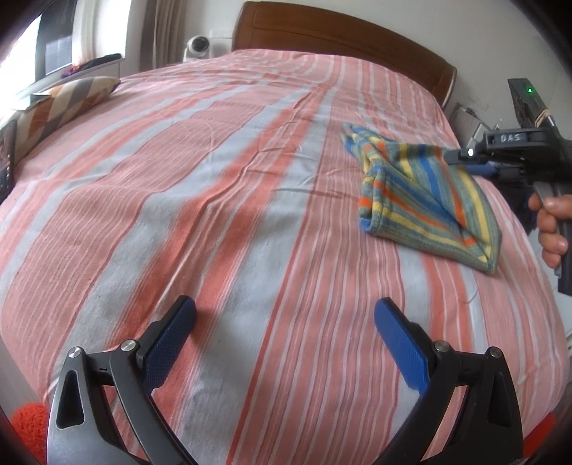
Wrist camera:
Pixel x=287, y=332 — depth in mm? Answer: 103 mm
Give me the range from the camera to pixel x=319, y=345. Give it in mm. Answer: 101 mm
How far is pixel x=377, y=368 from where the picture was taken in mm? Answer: 97 mm
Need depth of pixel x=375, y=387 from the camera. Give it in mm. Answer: 89 mm
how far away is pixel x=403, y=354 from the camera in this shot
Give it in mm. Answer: 71 mm
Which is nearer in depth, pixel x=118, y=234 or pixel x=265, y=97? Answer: pixel x=118, y=234
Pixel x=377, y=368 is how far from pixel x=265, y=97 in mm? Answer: 433 mm
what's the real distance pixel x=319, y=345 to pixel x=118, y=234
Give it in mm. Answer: 135 mm
